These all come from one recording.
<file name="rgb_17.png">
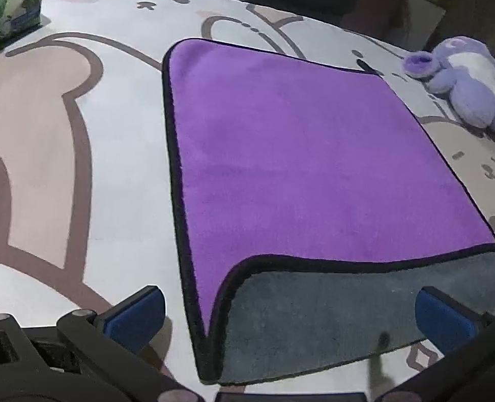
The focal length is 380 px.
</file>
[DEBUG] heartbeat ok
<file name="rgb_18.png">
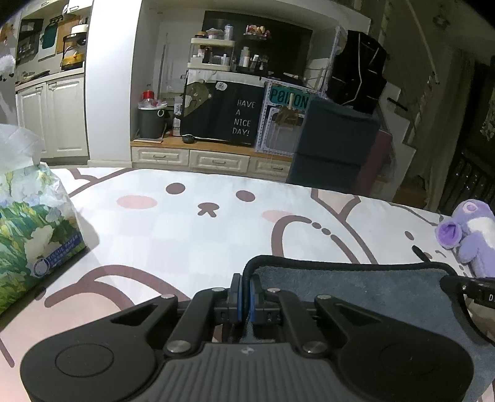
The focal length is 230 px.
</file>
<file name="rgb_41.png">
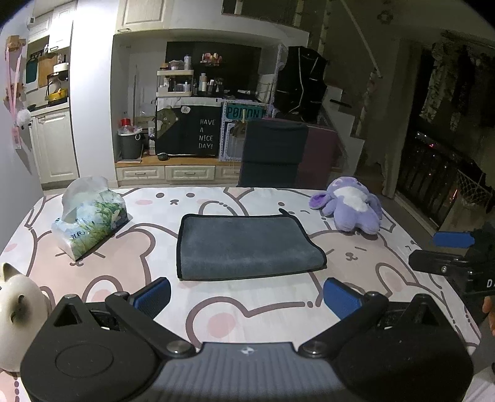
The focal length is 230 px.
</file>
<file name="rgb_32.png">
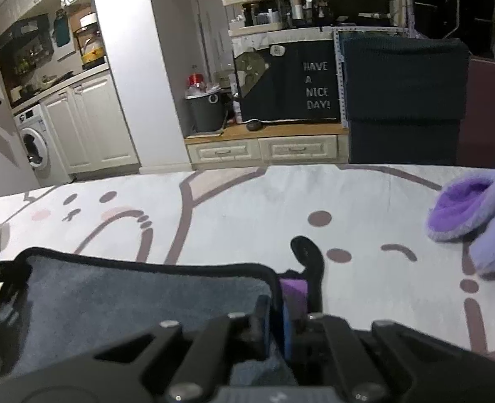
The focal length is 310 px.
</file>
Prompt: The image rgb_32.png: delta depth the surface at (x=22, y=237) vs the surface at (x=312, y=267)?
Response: 13.7 cm

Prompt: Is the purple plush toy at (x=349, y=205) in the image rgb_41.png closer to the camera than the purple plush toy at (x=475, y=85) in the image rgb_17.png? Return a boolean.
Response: False

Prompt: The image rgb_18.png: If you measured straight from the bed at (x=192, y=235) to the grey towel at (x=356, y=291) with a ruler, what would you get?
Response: 16.4 cm

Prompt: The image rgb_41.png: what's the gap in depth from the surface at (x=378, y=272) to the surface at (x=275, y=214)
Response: 13.8 cm

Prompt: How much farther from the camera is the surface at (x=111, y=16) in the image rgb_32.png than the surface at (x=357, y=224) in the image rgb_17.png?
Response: 137.2 cm

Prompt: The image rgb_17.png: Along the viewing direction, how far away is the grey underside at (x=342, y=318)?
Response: 18.5 cm

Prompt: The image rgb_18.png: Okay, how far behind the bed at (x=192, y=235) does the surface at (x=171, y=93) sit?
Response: 158.6 cm

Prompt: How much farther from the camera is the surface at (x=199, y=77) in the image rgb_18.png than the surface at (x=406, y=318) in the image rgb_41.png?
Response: 139.2 cm

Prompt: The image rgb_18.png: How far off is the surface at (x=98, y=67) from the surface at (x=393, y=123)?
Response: 248.4 cm

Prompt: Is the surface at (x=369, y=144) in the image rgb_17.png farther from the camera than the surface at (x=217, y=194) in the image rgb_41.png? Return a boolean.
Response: False

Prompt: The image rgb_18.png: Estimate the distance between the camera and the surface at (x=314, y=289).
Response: 18.3 cm

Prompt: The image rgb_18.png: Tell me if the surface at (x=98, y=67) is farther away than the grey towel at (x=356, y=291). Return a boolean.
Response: True

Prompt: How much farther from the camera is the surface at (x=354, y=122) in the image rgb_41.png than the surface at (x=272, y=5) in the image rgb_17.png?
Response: 101.5 cm

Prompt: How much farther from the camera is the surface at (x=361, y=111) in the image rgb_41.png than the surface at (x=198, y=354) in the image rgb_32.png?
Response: 197.5 cm

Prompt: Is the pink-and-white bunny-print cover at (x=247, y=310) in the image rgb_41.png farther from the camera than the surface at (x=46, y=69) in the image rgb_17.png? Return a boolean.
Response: True

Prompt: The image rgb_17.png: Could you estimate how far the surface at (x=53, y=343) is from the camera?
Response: 8.9 cm

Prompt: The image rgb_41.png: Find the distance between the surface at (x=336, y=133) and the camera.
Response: 195.0 cm

